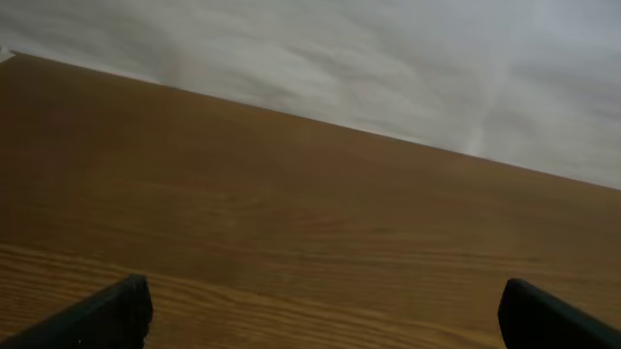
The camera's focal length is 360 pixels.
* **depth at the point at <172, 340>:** 262 mm
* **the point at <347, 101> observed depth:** 624 mm
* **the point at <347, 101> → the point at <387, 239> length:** 300 mm
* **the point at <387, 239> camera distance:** 401 mm
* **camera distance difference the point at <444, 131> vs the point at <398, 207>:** 176 mm
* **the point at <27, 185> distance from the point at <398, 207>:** 406 mm
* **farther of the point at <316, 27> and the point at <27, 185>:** the point at <316, 27>
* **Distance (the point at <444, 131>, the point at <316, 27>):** 286 mm
